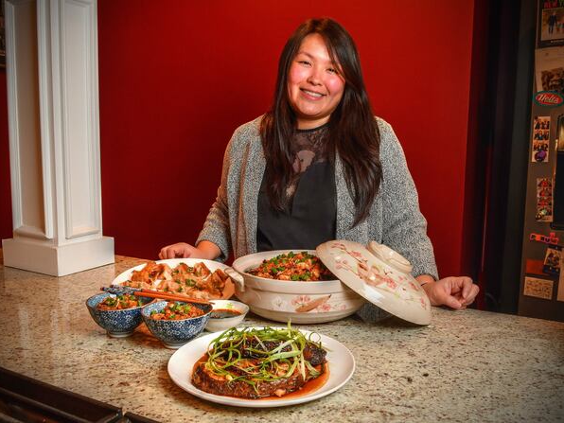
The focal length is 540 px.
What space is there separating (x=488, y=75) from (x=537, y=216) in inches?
28.4

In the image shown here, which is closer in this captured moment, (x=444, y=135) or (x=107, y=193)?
(x=444, y=135)

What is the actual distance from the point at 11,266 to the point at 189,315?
1.05 m

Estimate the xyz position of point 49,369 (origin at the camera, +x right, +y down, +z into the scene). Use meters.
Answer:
(-0.44, 0.30, 1.02)

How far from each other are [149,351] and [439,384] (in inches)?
22.2

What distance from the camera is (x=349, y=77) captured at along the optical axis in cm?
171

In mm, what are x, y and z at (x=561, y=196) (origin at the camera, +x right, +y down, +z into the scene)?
(1293, -70, 2500)

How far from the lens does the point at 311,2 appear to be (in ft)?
8.22

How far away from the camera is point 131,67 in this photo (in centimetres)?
308

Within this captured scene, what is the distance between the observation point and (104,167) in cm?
330

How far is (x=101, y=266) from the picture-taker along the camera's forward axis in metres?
1.86

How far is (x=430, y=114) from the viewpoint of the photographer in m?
2.34

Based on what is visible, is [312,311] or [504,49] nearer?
[312,311]

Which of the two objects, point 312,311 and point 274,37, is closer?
point 312,311

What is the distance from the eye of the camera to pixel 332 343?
105 centimetres

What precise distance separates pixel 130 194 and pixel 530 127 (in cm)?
221

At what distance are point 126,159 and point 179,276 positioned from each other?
1.97 meters

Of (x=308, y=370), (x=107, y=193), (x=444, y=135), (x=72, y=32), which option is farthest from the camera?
(x=107, y=193)

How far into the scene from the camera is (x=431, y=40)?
2288mm

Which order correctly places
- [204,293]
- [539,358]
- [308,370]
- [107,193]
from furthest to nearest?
[107,193] → [204,293] → [539,358] → [308,370]

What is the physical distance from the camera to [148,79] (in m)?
3.04

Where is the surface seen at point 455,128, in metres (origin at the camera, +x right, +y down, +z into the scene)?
(0.74, -0.35, 2.29)

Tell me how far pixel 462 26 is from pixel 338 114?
31.8 inches
